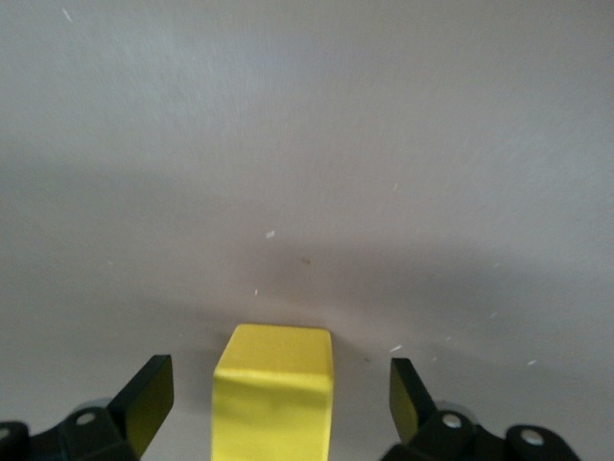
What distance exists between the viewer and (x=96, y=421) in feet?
0.344

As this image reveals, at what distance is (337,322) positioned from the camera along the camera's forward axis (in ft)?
0.632

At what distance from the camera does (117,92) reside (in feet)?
0.579

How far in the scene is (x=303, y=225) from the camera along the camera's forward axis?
18.5cm

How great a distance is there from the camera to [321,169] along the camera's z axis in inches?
7.11

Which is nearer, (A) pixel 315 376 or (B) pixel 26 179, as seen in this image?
(A) pixel 315 376

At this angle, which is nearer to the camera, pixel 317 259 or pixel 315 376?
pixel 315 376

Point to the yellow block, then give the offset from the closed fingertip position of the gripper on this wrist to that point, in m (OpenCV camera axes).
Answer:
[273,388], offset (-0.003, 0.002, -0.018)

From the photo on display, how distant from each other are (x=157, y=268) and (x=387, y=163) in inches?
4.99

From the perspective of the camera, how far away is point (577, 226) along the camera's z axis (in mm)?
183

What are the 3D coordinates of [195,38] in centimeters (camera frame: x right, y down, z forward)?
(-5.3, -9.0, 17.2)

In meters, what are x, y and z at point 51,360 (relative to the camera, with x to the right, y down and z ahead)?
(-0.139, 0.069, 0.199)

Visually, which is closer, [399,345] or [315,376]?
[315,376]

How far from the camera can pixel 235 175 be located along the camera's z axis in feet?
0.596

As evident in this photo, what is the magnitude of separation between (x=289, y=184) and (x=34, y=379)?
0.575ft

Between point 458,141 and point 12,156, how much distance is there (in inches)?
8.59

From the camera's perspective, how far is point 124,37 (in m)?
0.173

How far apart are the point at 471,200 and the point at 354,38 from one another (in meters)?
0.095
